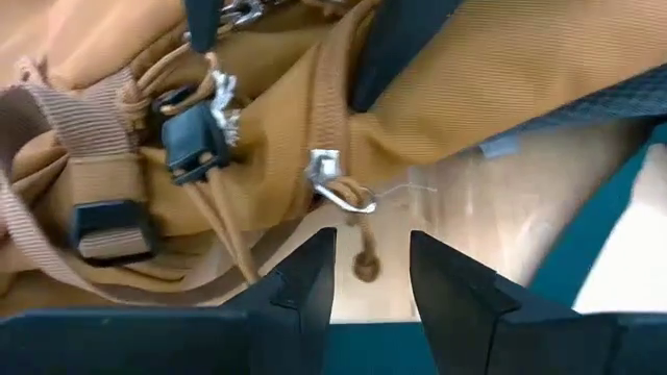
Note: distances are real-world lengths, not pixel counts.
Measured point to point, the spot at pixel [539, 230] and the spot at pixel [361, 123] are 12.8 cm apart.
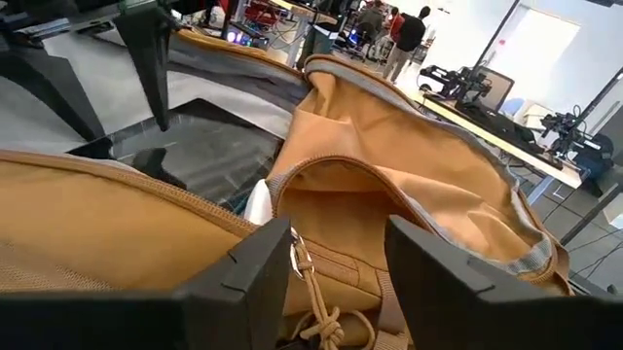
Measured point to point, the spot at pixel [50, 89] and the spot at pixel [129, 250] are 15.6 cm apart.
